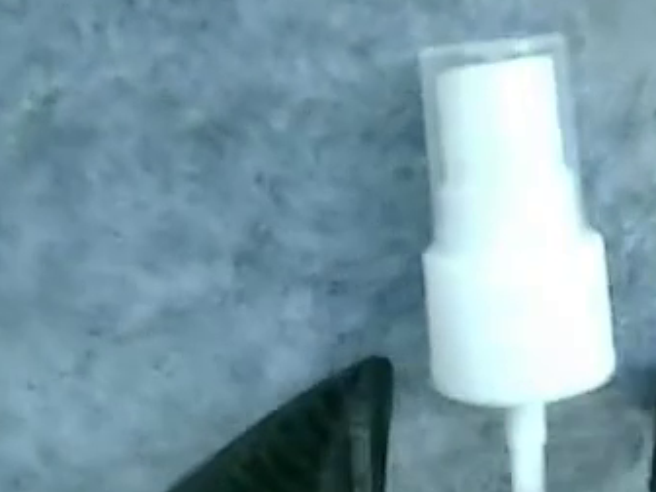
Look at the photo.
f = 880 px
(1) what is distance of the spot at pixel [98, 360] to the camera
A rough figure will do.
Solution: About 13cm.
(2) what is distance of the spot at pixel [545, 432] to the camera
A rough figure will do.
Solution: About 12cm.
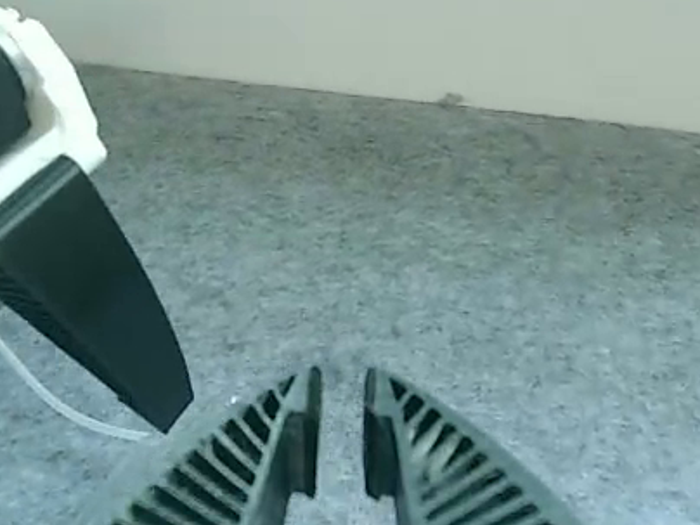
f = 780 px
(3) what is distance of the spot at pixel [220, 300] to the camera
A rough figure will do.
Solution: About 31cm.
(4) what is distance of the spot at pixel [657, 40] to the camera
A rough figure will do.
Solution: About 41cm.
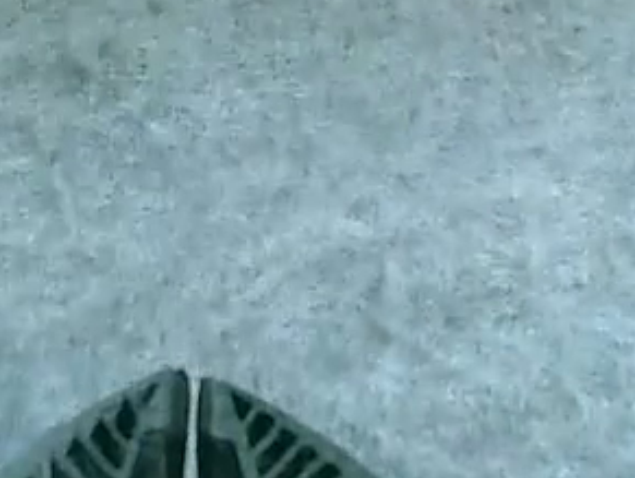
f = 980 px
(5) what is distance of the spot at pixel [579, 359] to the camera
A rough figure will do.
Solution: About 21cm.
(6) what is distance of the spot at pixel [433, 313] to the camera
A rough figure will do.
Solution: About 21cm.
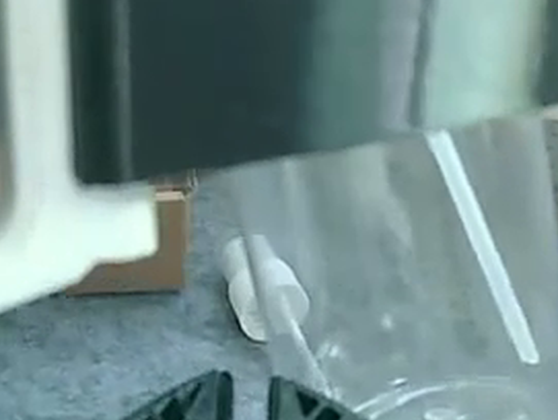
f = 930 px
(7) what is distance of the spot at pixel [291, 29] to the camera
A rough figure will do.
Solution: About 7cm.
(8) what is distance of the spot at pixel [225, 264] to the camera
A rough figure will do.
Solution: About 33cm.
